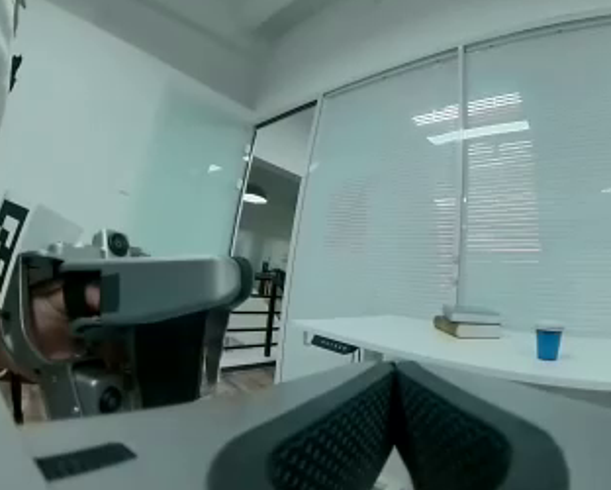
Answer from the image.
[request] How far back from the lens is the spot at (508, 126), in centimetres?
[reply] Approximately 105.6 cm.
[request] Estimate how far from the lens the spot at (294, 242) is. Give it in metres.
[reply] Its depth is about 1.991 m.
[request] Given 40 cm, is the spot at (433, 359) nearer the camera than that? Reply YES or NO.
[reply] NO
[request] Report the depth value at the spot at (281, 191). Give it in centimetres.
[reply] Approximately 262.7 cm.
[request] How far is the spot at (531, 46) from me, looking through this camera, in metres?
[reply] Looks like 0.977 m.
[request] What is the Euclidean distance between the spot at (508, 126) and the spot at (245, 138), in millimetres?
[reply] It comes to 2332 mm.
